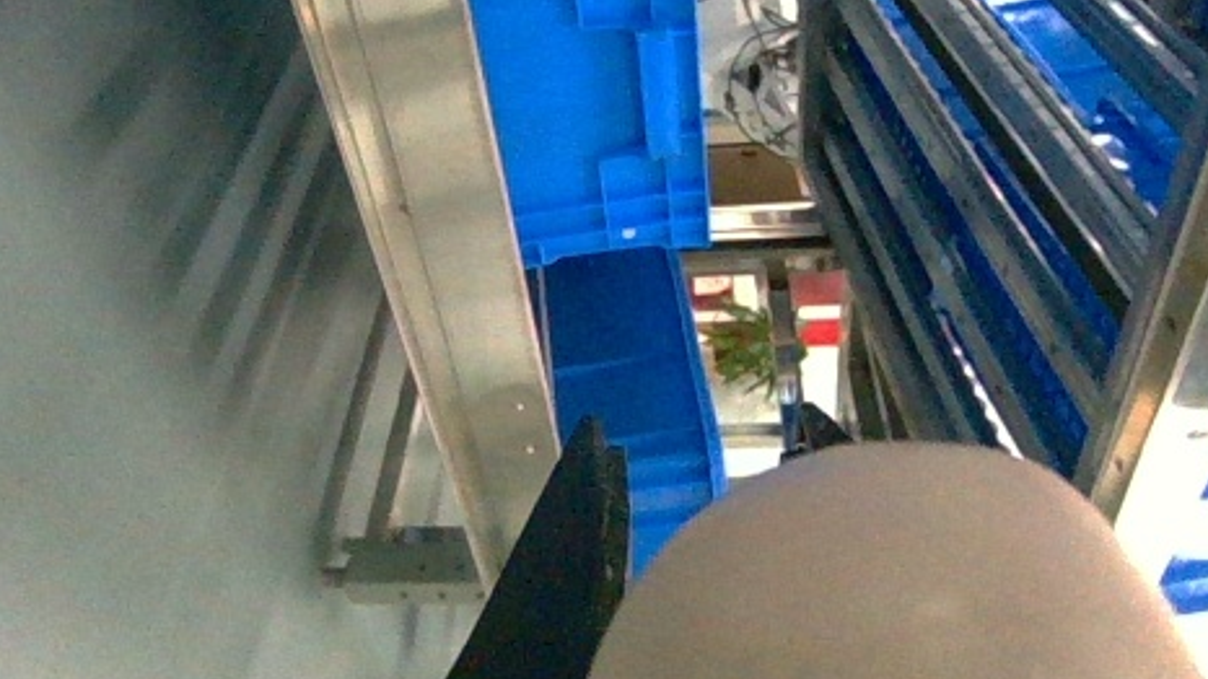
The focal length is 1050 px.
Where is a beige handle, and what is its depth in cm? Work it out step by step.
Location: (911, 638)
Edge pixels: (613, 625), (1178, 625)
Size in pixels = 1178 - 613 = 565 px
Actual size: about 4.1 cm
Depth = focal length * actual size / size in pixels = 1050 * 4.1 / 565 = 7.6 cm
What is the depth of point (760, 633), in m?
0.08
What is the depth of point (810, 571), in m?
0.08
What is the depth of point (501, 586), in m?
0.09
